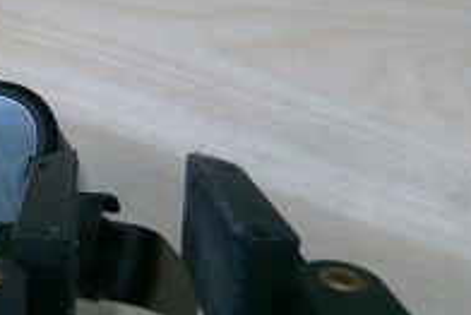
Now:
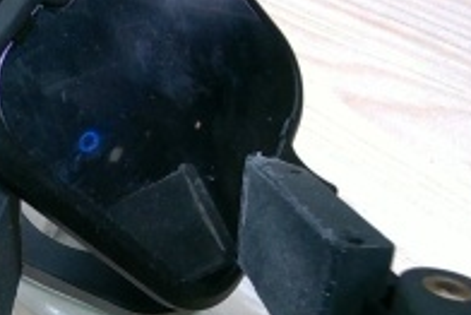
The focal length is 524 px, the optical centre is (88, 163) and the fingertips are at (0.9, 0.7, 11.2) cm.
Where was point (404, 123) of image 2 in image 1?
[284, 60]
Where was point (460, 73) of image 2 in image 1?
out of view
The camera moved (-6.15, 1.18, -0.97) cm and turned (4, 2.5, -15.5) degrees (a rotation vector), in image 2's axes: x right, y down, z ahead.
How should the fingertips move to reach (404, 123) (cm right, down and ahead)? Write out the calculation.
Same point in image 1: (284, 60)
Lens distortion: small
Without the rotation = (284, 60) rotated by (-4, -2.5, 15.5) degrees = (272, 150)
Shift in x = 272 - 404 = -132 px
Pixels from centre = 272 - 88 = 184 px
Depth = (focal length · move right - pixels from centre · move ahead) / shift = (524 · (-6.15) - 184 · (-0.97)) / (-132) = (-3222.6 - (-178.48)) / (-132) = -3044.12 / (-132) = 23.1 cm
Right of the camera = (x - centre x) · depth / focal length = (404 - 88) · 23.1 / 524 = 13.9 cm
Down from the camera = (y - centre y) · depth / focal length = (123 - 163) · 23.1 / 524 = -1.8 cm
Offset = (right, down, depth) - fingertips = (13.9, -1.8, 23.1) - (0.9, 0.7, 11.2) = (13.0, -2.5, 11.9) cm
Would closing now pinch that exact spot? no
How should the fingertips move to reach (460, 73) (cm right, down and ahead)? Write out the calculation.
Same point in image 1: out of view, so can't triangulate
Depth by eye ≈ 23.8 cm
Right of the camera ≈ 17.1 cm
Down from the camera ≈ -4.1 cm
Offset = (right, down, depth) - fingertips = (17.1, -4.1, 23.8) - (0.9, 0.7, 11.2) = (16.2, -4.8, 12.6) cm
Would closing now pinch that exact spot? no
